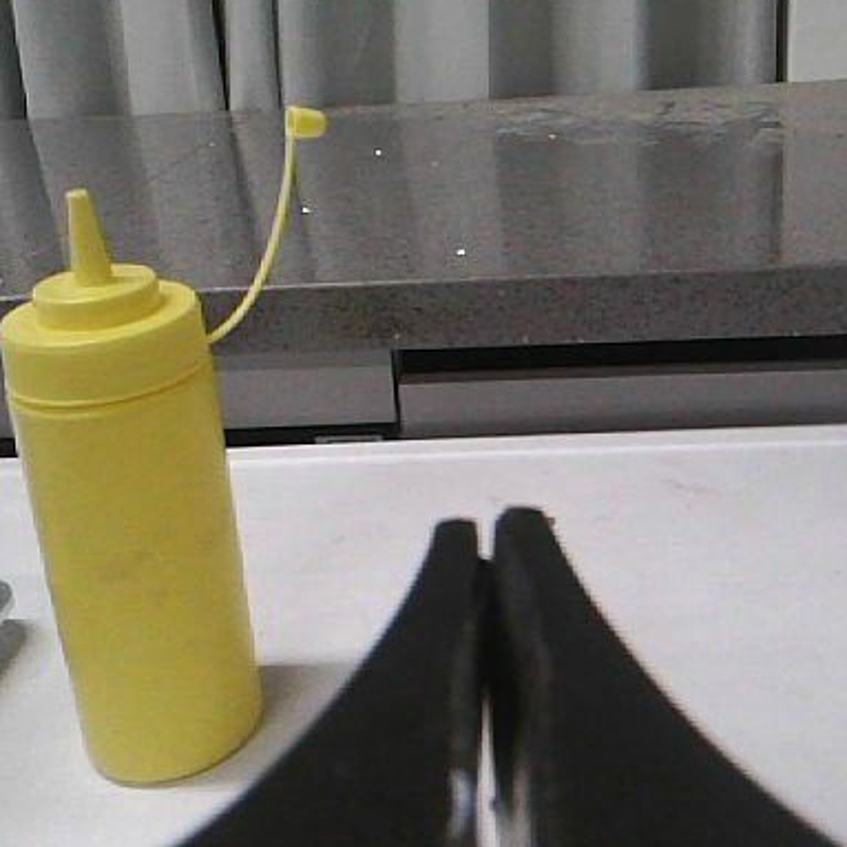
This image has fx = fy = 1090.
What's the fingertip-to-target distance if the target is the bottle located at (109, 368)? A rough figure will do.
242 mm
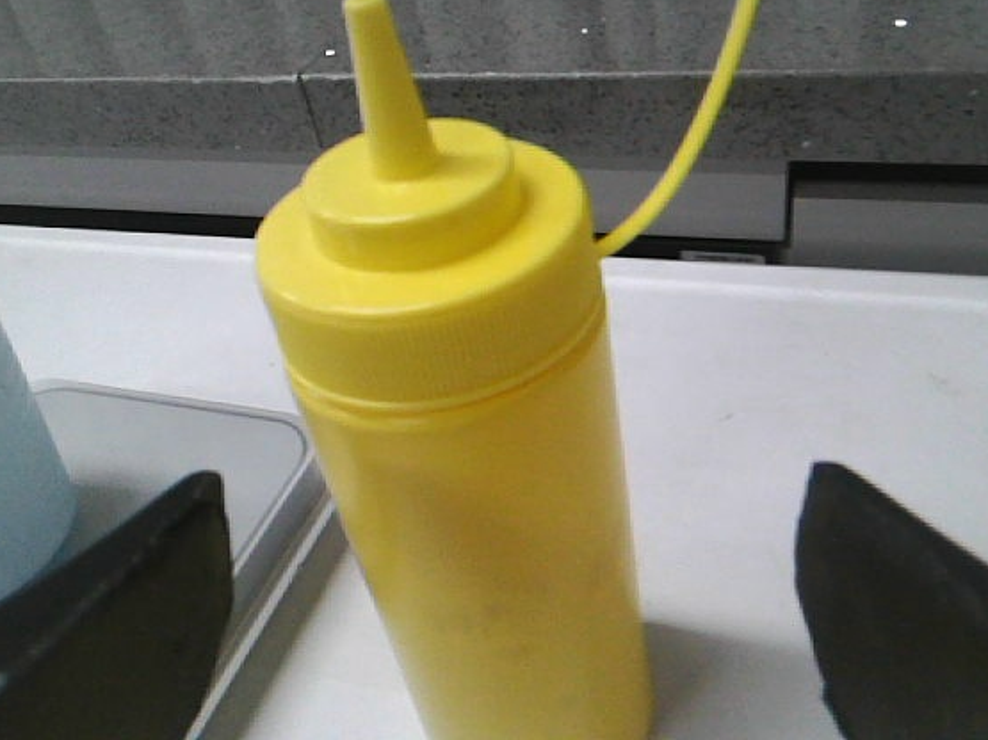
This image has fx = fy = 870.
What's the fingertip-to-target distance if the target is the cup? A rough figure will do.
196 mm
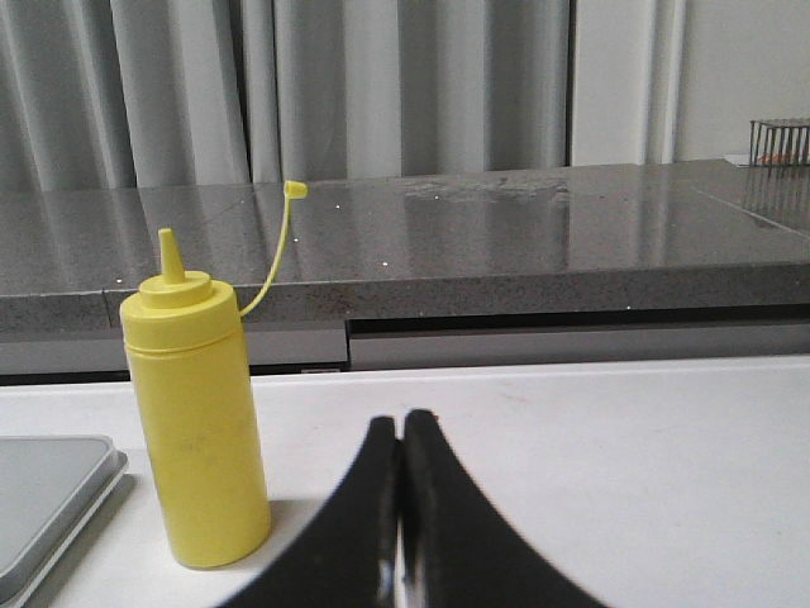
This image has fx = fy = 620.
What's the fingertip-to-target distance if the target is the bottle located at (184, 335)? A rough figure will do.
242 mm
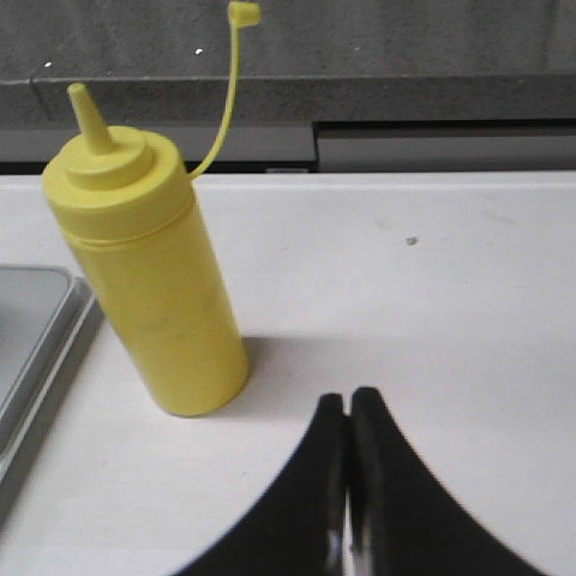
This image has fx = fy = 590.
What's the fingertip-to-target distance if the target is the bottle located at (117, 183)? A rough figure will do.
181 mm
